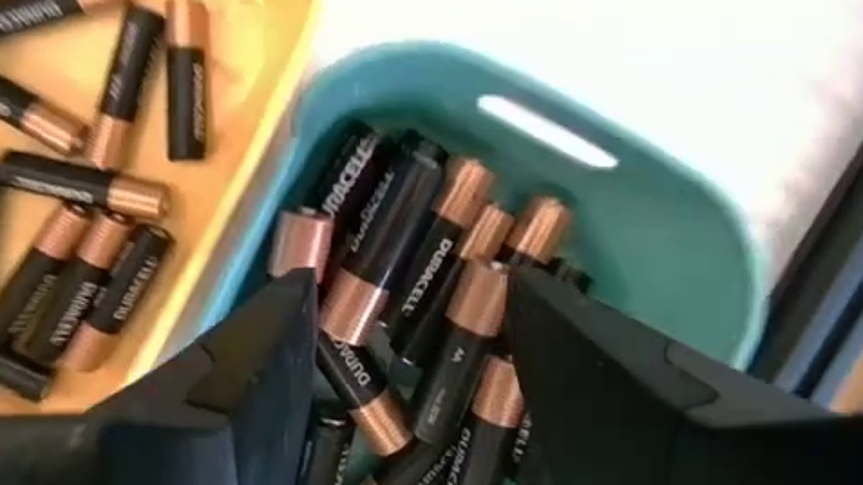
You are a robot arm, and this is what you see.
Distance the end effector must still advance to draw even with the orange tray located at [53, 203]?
5.1 cm
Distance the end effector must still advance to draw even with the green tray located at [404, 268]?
3.9 cm
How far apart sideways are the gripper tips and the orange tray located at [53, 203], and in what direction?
9.2 cm left
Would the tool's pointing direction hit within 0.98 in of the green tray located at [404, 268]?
Yes
